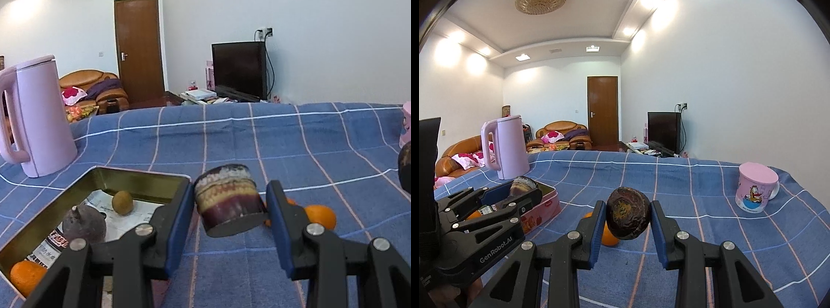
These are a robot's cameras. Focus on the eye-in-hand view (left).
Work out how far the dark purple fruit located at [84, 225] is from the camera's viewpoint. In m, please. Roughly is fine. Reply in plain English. The distance from the camera to the dark purple fruit located at [84, 225] is 0.17 m.
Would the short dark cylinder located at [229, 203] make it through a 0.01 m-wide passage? no
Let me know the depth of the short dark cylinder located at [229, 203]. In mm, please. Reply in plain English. The short dark cylinder located at [229, 203] lies at roughly 100 mm from the camera.
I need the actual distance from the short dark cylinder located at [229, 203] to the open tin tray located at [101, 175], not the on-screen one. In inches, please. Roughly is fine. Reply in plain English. Between the short dark cylinder located at [229, 203] and the open tin tray located at [101, 175], the distance is 10 in.
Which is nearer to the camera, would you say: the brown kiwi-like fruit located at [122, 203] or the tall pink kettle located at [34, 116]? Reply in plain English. Between the brown kiwi-like fruit located at [122, 203] and the tall pink kettle located at [34, 116], the lens is nearest to the brown kiwi-like fruit.
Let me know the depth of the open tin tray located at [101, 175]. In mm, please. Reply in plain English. Along the camera's viewing axis, the open tin tray located at [101, 175] is 269 mm out.
